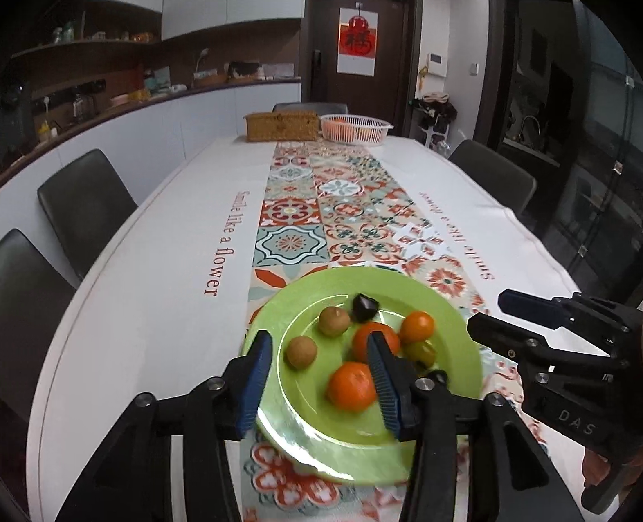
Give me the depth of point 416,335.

approx. 21.0 centimeters

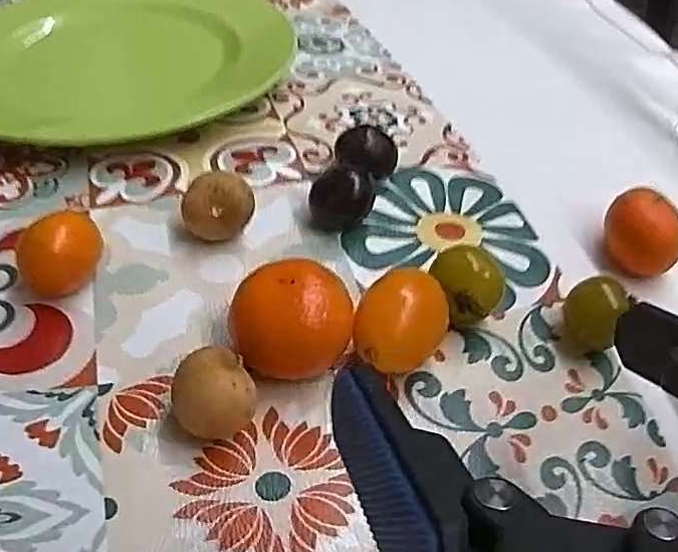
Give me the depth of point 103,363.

approx. 19.8 centimeters

